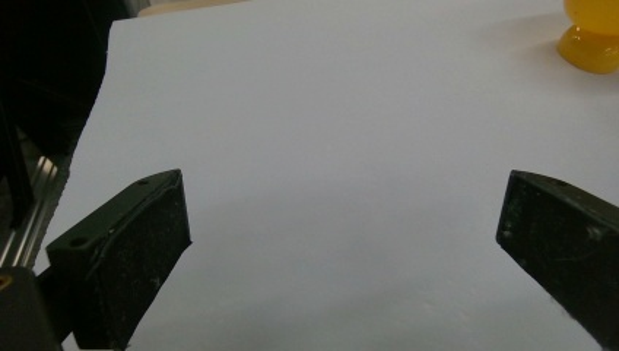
Find the distance between the point at x=330, y=233 and the point at x=129, y=114. Report lengths in centimeters. Number only.

17.0

how far away is the point at x=577, y=149 from the point at x=403, y=110
Report lengths in centimeters. Number only.

9.9

In terms of depth, which comes first from the camera: the point at x=462, y=193 or the point at x=507, y=335?

point at x=507, y=335

How far away does the point at x=375, y=316 sit from the point where this was shot (centimeters)? Number only.

12.7

